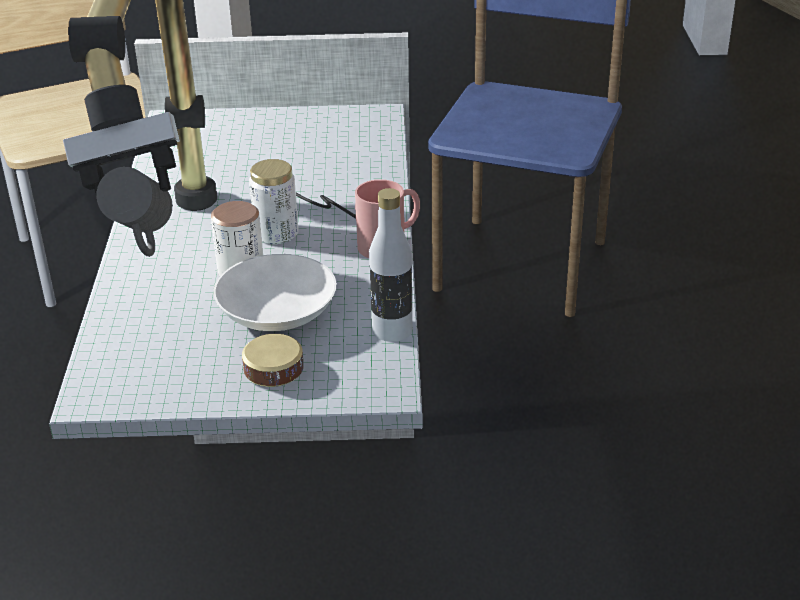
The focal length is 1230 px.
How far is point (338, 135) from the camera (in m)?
2.320
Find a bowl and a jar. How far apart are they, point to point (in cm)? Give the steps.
Bowl: at (275, 291), depth ≈ 188.8 cm
Jar: at (275, 200), depth ≈ 195.5 cm
Gap in the image plane ≈ 14.6 cm
Depth gap = 195.5 - 188.8 = 6.7 cm
Straight-line distance = sqrt(gap in the image plane^2 + depth gap^2) = sqrt(14.6^2 + 6.7^2) = 16.1 cm
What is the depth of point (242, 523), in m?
2.708
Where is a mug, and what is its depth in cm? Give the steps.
Position in the image: (135, 204)
Edges: (120, 223), (158, 185)
Size in the image = sqrt((158 - 120)^2 + (223 - 185)^2) = 54 px
True size ≈ 6.5 cm
Distance = focal length * true size / size in the image = 1230 * 6.5 / 54 = 148.1 cm
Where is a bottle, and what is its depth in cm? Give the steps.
Position in the image: (391, 273)
Edges: (370, 265), (411, 264)
Size in the image = sqrt((411 - 370)^2 + (265 - 264)^2) = 41 px
True size ≈ 5.8 cm
Distance = focal length * true size / size in the image = 1230 * 5.8 / 41 = 174.0 cm
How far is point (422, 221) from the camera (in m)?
3.741
